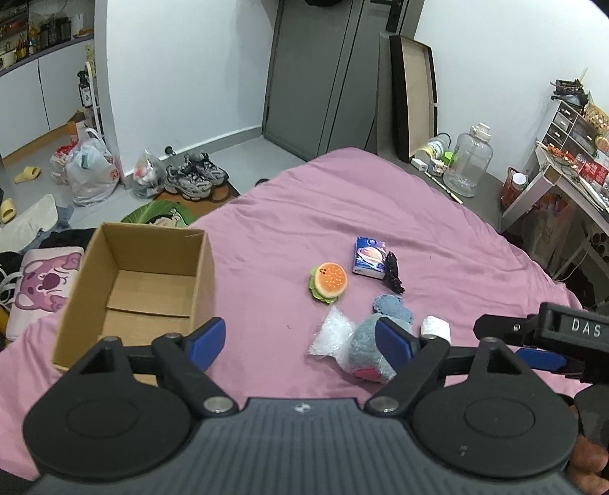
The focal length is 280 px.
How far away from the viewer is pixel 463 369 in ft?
0.28

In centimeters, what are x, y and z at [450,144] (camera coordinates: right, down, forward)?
(60.0, -43.8, 96.4)

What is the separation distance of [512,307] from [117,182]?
62.19 inches

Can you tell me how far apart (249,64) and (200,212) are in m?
0.84

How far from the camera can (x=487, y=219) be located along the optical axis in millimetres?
666

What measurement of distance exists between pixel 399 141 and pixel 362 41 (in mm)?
602

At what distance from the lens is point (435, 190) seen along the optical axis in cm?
63.3

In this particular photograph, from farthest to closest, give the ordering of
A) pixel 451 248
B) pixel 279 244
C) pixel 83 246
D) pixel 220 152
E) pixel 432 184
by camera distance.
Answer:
pixel 220 152
pixel 83 246
pixel 432 184
pixel 451 248
pixel 279 244

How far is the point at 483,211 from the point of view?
27.07 inches

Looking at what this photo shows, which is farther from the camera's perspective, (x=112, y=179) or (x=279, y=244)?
(x=112, y=179)

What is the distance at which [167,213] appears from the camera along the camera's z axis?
1.09 metres

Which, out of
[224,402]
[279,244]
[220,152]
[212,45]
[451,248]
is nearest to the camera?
[224,402]

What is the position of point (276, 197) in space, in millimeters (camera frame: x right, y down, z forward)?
(-46, -106, 526)

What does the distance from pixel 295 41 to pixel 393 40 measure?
0.79 metres

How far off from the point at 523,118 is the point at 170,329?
1203mm

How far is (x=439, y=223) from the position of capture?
0.55 meters

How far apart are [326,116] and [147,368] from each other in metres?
1.44

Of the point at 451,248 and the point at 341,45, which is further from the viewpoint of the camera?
the point at 341,45

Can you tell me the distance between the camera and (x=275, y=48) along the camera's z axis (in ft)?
4.12

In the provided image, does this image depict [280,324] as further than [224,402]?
Yes

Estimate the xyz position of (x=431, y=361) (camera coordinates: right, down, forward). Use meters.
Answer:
(0.041, 0.034, 0.078)

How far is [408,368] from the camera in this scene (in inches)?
2.99

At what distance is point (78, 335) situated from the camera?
23.7cm
